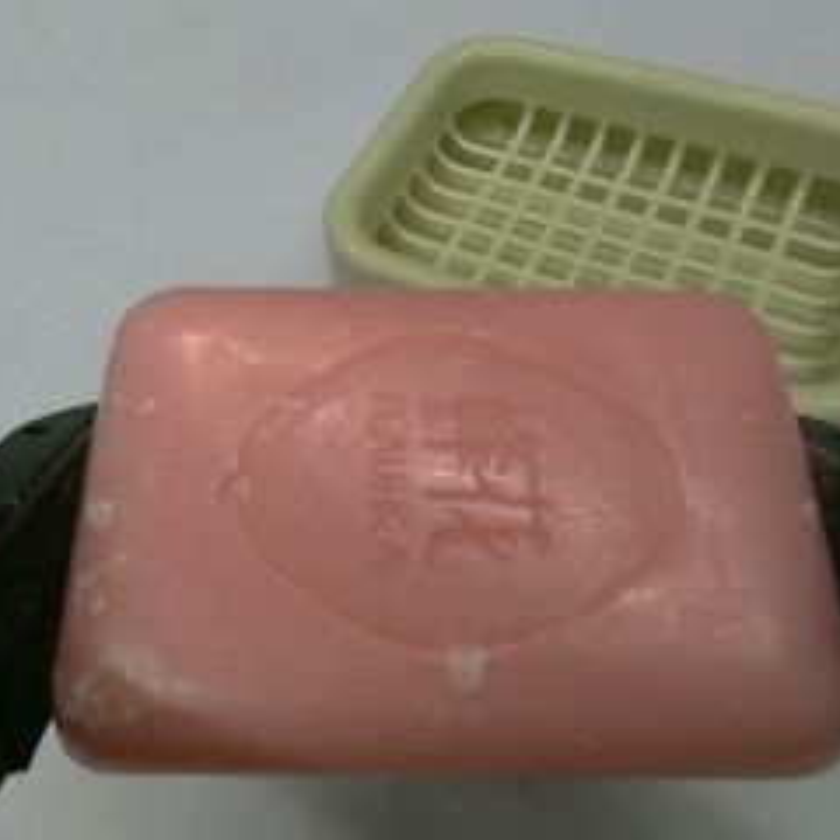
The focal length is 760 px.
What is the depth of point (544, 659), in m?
0.066
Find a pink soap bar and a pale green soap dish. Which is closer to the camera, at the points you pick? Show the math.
Pink soap bar: pixel (453, 551), depth ~ 7.0 cm
Pale green soap dish: pixel (561, 166), depth ~ 20.1 cm
Compare the depths: 7.0 < 20.1
Answer: pink soap bar
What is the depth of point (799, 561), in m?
0.071
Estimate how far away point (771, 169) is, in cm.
17.9
